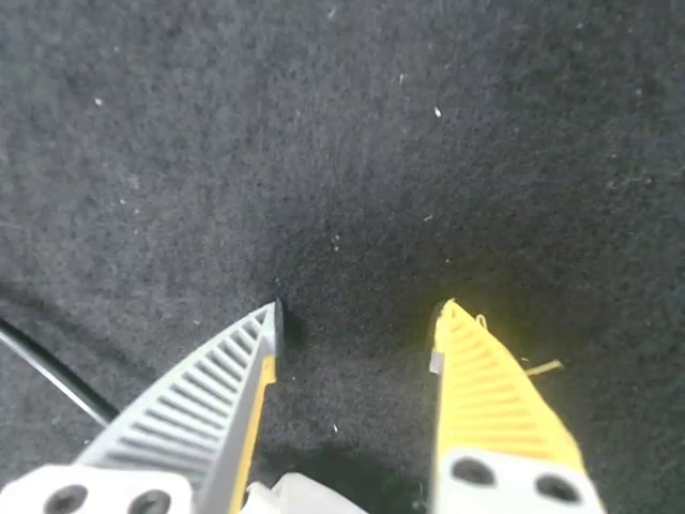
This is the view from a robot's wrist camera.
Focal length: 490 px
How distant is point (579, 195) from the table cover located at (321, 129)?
0.062m

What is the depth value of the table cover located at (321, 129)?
0.104m

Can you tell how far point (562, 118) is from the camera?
0.107m

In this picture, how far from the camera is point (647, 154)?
0.111m

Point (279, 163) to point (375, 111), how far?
0.023m

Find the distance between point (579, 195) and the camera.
0.114m

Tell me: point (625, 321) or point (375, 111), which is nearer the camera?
Point (375, 111)

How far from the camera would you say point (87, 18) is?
0.095m

